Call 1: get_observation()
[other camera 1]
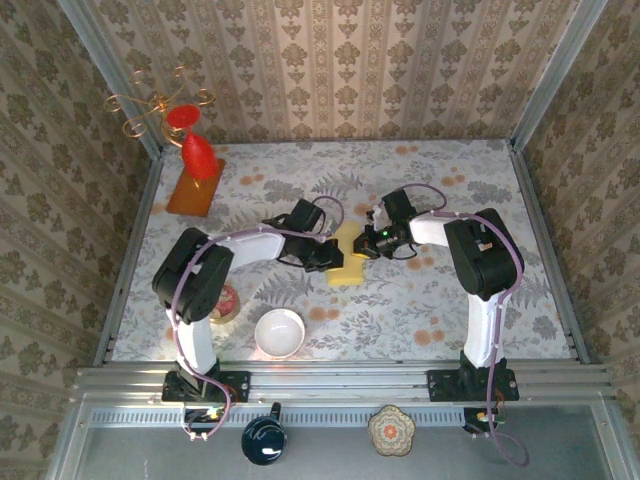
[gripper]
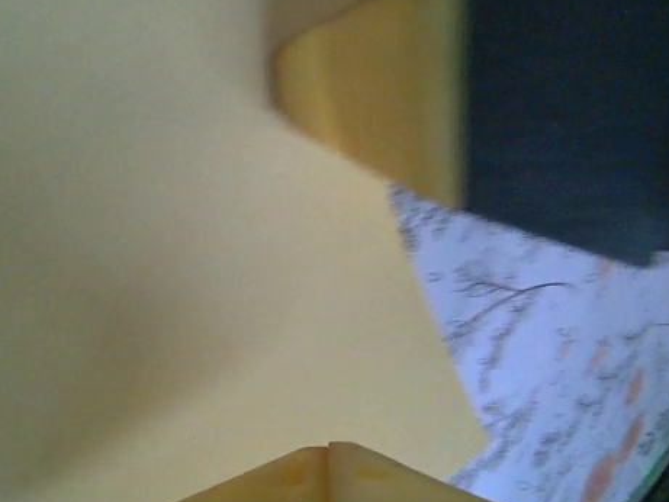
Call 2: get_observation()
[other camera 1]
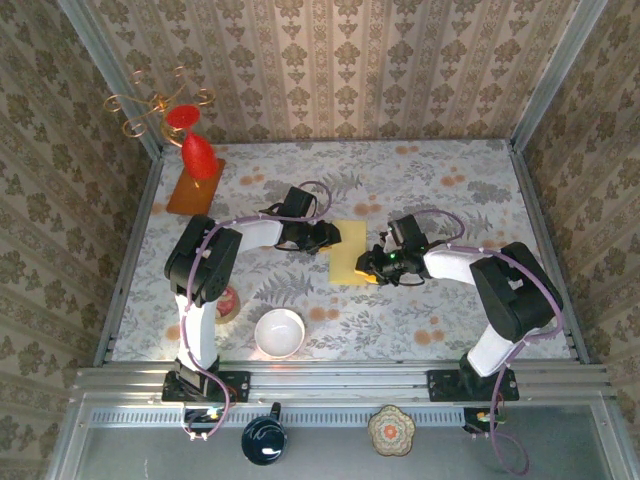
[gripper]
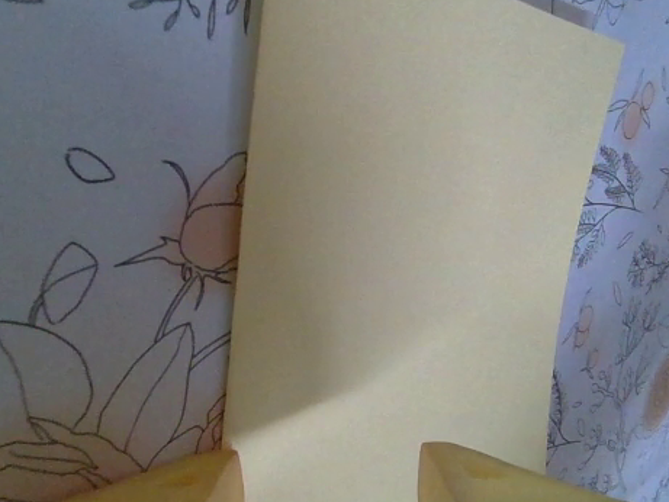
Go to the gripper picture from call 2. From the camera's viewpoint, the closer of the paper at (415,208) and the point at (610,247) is the paper at (415,208).
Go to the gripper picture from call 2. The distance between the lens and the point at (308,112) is 3 in.
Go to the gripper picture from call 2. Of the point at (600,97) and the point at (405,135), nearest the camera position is the point at (405,135).
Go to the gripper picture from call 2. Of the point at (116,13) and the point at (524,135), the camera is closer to the point at (116,13).
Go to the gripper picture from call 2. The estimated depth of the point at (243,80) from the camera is 3 in.
